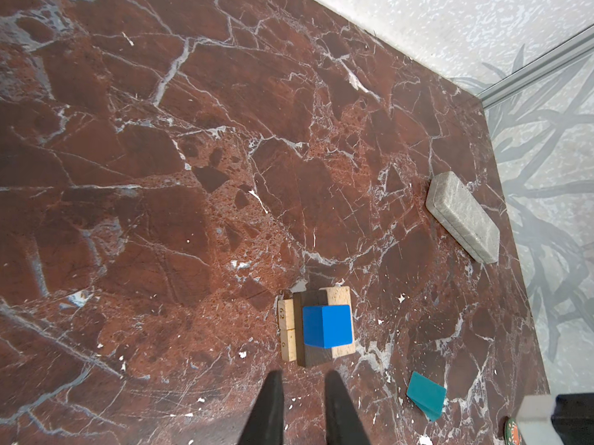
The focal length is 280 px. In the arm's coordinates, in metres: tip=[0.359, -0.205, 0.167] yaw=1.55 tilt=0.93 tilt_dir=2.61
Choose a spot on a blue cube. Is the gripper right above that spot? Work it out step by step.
Blue cube: at (327, 320)
Where the gripper would land: (193, 354)
Error right in the image ≈ 0.086 m
Error up in the image ≈ 0.023 m
Image right, in the arm's axes = (cos(yaw), sin(yaw)) = (cos(1.55), sin(1.55)) = (0.021, 1.000)
Image up, in the arm's axes = (-sin(yaw), cos(yaw)) = (-1.000, 0.021)
Move = error right * image right + error up * image up = 0.086 * (0.021, 1.000) + 0.023 * (-1.000, 0.021) = (-0.021, 0.086) m
Goal = tip + move = (0.359, -0.205) + (-0.021, 0.086) = (0.338, -0.119) m
Distance to move = sqrt((-0.021)^2 + 0.086^2) = 0.089 m
Lined up (within 0.02 m)? 0.089 >= 0.02, so no
